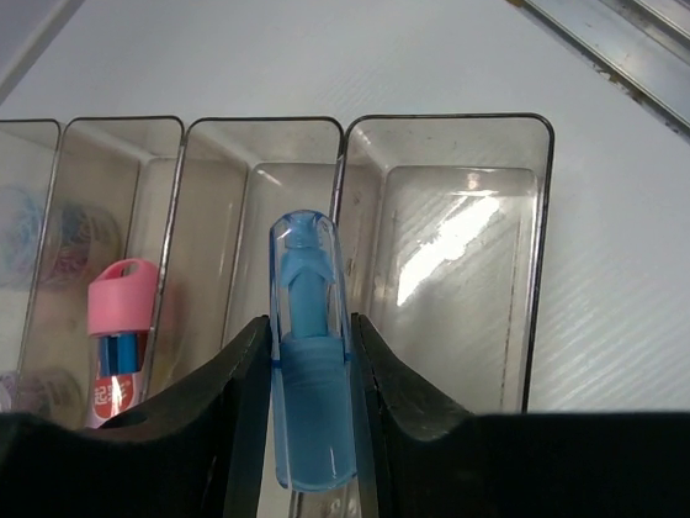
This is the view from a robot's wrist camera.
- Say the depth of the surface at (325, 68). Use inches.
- 10.8 in
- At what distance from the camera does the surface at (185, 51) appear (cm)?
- 30.9 cm
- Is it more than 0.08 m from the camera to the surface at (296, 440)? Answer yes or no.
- yes
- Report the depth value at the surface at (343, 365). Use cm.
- 14.2 cm
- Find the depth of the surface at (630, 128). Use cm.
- 22.2 cm
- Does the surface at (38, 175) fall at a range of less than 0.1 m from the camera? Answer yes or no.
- no
